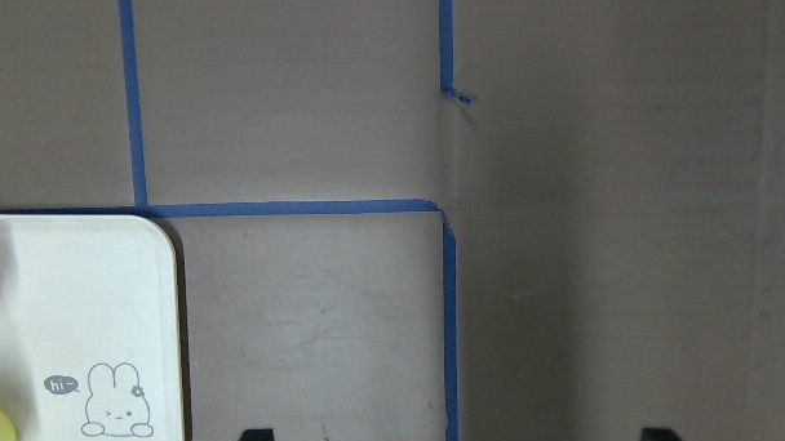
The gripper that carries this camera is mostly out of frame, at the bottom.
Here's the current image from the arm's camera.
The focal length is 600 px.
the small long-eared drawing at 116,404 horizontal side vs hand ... Left
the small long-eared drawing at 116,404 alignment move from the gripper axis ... Left 0.259 meters, then down 0.125 meters
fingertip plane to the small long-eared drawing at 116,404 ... 0.313 meters
